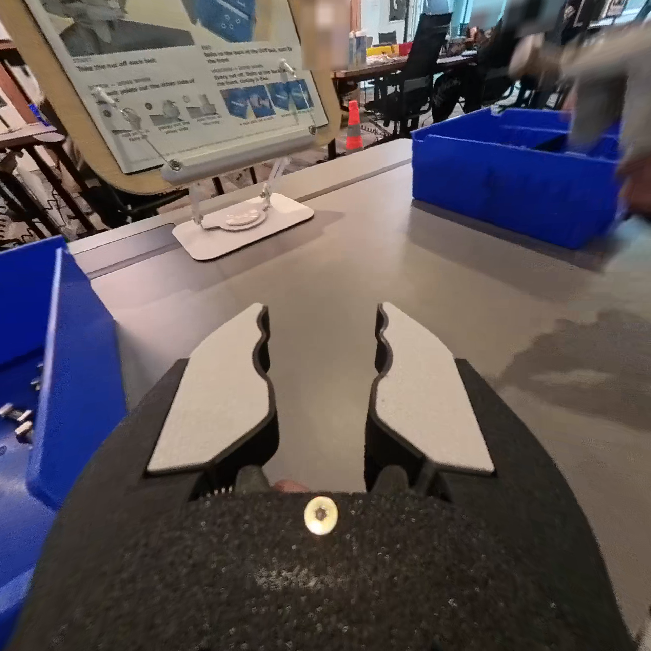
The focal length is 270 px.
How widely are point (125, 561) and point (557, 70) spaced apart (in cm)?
27.0

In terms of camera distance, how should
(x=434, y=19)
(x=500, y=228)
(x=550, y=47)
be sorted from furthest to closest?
(x=434, y=19) > (x=550, y=47) > (x=500, y=228)

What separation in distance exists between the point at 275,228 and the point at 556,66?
0.377 meters

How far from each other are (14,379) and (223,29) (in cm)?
45.9

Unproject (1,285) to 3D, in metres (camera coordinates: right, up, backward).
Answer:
(-0.319, 0.039, -0.269)

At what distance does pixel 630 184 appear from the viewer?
0.654 feet

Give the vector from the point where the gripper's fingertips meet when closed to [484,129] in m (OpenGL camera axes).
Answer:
(0.304, 0.364, -0.376)

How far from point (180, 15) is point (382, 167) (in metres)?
0.453

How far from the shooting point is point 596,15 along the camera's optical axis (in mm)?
2620

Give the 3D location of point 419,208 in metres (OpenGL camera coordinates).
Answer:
(0.162, 0.203, -0.473)

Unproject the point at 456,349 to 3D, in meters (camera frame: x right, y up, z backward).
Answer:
(0.124, -0.023, -0.257)

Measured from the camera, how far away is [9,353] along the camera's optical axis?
0.298 m

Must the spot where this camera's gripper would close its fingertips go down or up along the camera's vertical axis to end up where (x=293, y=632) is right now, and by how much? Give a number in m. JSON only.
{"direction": "down", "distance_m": 0.051}

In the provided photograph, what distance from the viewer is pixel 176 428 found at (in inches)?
2.69

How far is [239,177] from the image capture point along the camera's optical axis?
2.224 meters

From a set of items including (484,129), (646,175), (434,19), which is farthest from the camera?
(434,19)

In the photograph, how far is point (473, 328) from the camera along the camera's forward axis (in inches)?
10.76

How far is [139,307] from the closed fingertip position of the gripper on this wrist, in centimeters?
31.7

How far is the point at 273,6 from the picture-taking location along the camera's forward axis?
0.353m

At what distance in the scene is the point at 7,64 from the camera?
238.2 centimetres

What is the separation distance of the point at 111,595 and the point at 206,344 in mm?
67

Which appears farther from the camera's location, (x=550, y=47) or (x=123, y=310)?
(x=550, y=47)

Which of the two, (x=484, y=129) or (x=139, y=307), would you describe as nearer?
(x=139, y=307)

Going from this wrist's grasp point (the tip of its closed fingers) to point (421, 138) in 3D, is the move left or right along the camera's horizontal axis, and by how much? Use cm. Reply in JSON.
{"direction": "right", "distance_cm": 16.0}

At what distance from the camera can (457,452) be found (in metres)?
0.063

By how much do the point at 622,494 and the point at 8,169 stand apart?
269.8cm
